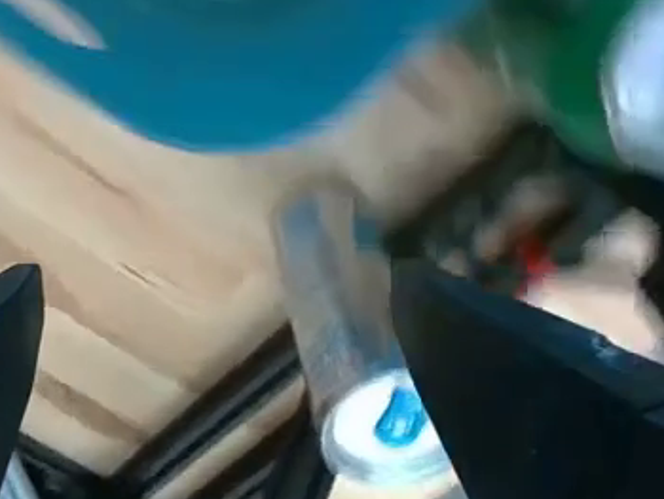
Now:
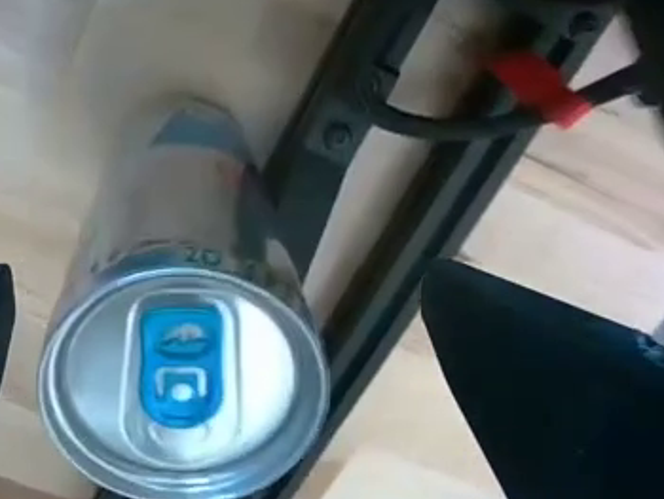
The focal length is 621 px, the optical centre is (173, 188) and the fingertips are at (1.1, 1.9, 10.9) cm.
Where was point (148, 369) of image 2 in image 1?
[391, 421]
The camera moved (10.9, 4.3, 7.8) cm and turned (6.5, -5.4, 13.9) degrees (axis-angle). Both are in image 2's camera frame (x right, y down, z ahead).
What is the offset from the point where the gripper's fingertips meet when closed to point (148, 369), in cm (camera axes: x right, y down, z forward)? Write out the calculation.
Same point in image 1: (391, 421)
Lens distortion: small
With the camera's turn undone = (391, 421) rotated by (-6.5, 5.4, -13.9) degrees = (535, 444)
Parallax in x = 535 - 148 = 387 px
Pixels from centre = 535 - 173 = 362 px
Depth = (focal length * move right - pixels from centre * move ahead) / parallax = (621 * 10.9 - 362 * 7.8) / 387 = (6768.9 - 2823.6) / 387 = 3945.3 / 387 = 10.2 cm
Right of the camera = (x - centre x) * depth / focal length = (148 - 173) * 10.2 / 621 = -0.4 cm
Down from the camera = (y - centre y) * depth / focal length = (369 - 188) * 10.2 / 621 = 3.0 cm
From the fingertips = (right, down, depth) - fingertips = (-0.4, 3.0, 10.2) - (1.1, 1.9, 10.9) = (-1.5, 1.1, -0.7) cm
Between the fingers? yes
